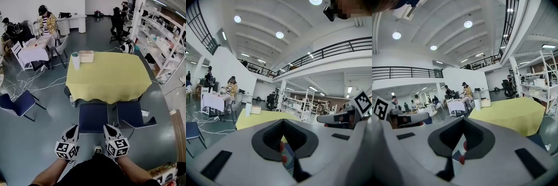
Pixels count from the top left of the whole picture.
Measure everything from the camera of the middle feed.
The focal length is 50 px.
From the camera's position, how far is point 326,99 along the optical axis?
5.163 m

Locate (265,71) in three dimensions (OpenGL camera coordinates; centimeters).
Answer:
(-158.5, 238.0, -586.3)

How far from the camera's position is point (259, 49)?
18.376 feet

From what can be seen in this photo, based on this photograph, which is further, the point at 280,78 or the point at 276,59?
the point at 276,59

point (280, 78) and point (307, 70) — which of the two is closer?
point (307, 70)

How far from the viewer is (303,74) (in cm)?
236.8

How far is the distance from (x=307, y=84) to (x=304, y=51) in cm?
331.7

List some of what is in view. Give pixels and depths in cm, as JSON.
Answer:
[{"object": "yellow table", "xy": [263, 117], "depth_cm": 95.6}]

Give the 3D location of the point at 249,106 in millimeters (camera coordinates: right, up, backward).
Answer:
(-476, -228, -830)

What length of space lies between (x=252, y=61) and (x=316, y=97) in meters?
10.580

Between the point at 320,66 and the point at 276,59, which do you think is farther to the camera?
the point at 276,59

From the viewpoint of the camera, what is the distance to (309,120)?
3732 millimetres

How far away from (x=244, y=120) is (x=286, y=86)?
5.724m

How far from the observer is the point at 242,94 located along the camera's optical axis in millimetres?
3080

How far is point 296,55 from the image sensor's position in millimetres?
5167

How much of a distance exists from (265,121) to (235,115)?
1.797 meters

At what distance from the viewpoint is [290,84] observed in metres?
5.081

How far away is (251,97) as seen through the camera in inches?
139.57
